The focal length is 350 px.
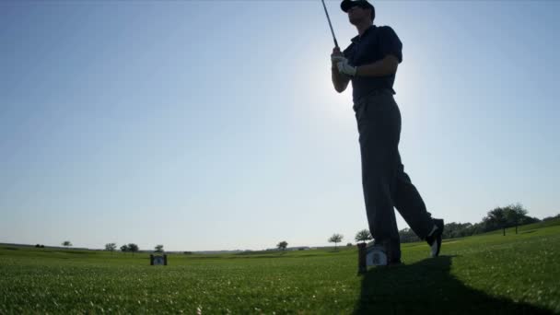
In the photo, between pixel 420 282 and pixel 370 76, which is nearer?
pixel 420 282

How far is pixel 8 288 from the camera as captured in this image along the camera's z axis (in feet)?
12.6

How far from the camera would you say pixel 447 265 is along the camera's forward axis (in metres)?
4.29

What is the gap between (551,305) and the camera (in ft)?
7.07

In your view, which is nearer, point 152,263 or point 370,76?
point 370,76

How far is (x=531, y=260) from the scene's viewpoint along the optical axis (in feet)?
13.3

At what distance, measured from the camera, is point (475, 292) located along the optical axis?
2758 mm

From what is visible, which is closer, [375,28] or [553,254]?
[553,254]

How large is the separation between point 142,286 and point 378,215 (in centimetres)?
326

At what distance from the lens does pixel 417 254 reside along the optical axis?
9.98 m

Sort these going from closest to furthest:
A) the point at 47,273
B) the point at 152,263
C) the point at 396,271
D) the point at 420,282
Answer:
the point at 420,282
the point at 396,271
the point at 47,273
the point at 152,263

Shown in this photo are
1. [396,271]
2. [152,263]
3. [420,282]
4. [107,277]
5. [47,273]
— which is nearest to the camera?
[420,282]

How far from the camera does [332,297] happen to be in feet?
9.81

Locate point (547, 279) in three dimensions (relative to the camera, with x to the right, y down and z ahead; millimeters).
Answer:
(2222, 1013, 2912)

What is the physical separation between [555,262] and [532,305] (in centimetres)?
195

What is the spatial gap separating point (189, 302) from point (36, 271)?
17.1 feet

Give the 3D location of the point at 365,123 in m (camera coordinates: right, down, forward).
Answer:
(1.33, -0.52, 5.46)

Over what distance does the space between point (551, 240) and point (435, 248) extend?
3.77 metres

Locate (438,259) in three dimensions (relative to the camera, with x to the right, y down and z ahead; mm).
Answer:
(2375, 1521, 5242)

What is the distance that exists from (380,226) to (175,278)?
9.87ft

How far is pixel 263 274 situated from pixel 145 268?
4.27 meters

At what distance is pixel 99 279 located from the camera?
4699mm

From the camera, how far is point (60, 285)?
13.0ft
